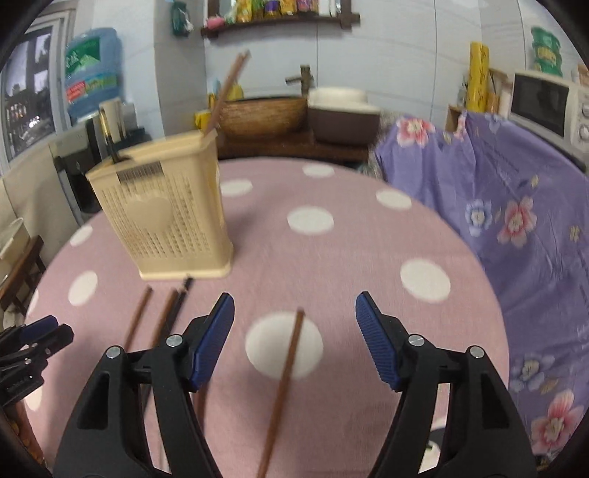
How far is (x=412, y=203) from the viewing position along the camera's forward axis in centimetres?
39.6

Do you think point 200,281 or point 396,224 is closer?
point 200,281

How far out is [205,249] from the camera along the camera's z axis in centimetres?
23.7

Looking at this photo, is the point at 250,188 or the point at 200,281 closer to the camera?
the point at 200,281

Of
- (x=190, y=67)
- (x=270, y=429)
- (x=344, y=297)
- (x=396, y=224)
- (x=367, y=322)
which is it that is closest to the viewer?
(x=367, y=322)

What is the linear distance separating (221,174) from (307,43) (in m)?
0.858

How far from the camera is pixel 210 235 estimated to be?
0.226 meters

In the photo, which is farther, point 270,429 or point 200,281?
point 200,281

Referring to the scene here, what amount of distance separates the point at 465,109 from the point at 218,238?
1.148 metres

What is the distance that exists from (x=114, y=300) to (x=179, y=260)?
0.120m

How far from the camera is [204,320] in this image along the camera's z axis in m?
0.086

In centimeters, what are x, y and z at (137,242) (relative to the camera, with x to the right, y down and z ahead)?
(-18.4, 0.6, 21.8)

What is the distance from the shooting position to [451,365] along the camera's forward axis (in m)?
0.060

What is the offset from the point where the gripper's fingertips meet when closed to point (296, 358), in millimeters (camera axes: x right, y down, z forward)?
(0, 73, 55)

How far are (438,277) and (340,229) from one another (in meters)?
0.160

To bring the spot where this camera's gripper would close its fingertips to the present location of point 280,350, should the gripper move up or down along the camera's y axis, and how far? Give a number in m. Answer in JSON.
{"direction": "down", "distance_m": 0.068}

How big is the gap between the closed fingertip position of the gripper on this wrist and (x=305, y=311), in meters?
0.105

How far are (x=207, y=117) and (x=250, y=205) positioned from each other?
0.835 m

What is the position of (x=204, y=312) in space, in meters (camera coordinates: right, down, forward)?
(-0.098, 0.082, 0.222)

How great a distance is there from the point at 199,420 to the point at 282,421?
2.76 inches

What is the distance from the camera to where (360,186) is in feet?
1.456

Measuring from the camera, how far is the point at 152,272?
251mm

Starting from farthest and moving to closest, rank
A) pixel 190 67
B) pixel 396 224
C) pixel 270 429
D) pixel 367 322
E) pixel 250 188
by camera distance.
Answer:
1. pixel 190 67
2. pixel 250 188
3. pixel 396 224
4. pixel 270 429
5. pixel 367 322

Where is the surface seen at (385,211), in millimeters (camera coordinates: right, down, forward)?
(158, -45, 372)

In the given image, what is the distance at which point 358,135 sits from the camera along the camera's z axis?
62.3 cm

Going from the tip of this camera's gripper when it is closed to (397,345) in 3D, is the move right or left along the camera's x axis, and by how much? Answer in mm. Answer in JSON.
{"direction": "right", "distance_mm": 37}

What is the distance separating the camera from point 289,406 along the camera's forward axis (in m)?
0.148
